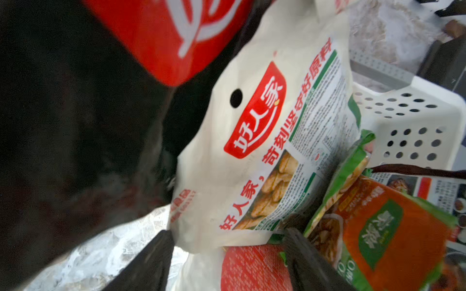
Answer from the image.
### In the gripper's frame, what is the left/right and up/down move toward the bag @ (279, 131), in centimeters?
right 3.1 and up 4.8

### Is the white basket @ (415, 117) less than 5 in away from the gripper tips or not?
No

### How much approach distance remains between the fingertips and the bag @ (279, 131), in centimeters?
3.4

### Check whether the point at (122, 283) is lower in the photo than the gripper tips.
Yes

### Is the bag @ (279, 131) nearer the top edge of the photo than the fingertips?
Yes

